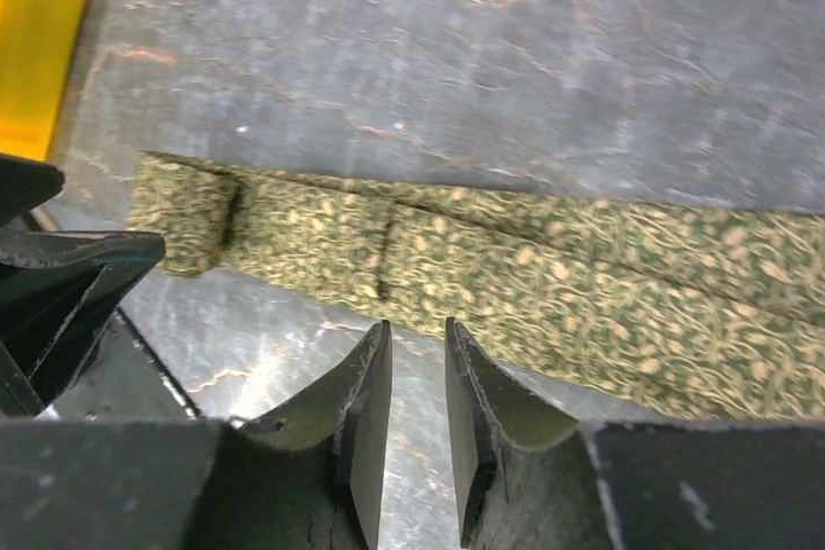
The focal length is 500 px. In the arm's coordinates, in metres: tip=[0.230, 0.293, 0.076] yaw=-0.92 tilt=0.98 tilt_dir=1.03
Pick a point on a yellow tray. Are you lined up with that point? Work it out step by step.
Yellow tray: at (18, 33)
Going straight down, the gripper lands at: (485, 318)
Gap right in the image ≈ -0.320 m
Gap up in the image ≈ 0.178 m
Image right, in the arm's axes = (cos(yaw), sin(yaw)) = (cos(-0.92), sin(-0.92)) = (0.606, -0.796)
Image up, in the arm's axes = (-sin(yaw), cos(yaw)) = (0.796, 0.606)
Move = gap right * image right + gap up * image up = -0.320 * (0.606, -0.796) + 0.178 * (0.796, 0.606) = (-0.052, 0.363) m
Target = tip + move = (0.230, 0.293) + (-0.052, 0.363) = (0.178, 0.656) m
Distance to move = sqrt((-0.052)^2 + 0.363^2) = 0.367 m
Lined up (within 0.02 m)? 0.367 >= 0.02, so no
